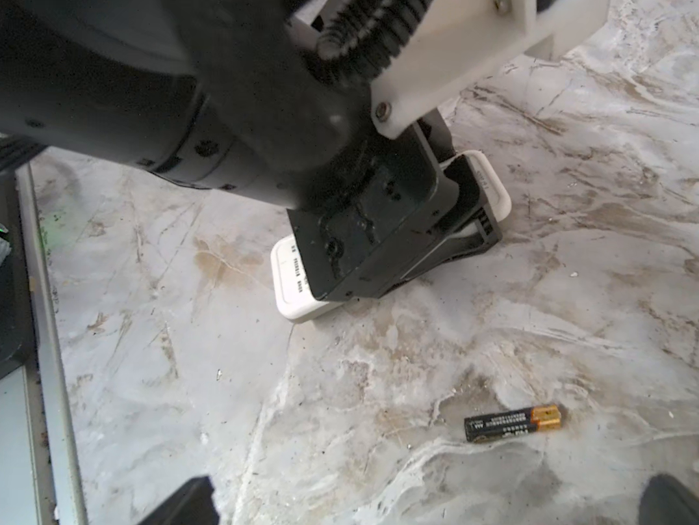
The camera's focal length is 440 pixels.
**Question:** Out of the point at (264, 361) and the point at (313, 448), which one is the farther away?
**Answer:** the point at (264, 361)

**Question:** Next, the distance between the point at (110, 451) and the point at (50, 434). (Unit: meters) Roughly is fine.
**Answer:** 0.04 m

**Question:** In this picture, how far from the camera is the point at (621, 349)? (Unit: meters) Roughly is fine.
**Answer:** 0.19 m

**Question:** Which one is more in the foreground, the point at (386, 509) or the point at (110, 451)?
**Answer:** the point at (386, 509)

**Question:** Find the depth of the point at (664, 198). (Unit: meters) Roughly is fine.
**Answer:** 0.22 m

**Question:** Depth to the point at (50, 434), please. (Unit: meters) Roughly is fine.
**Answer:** 0.28 m

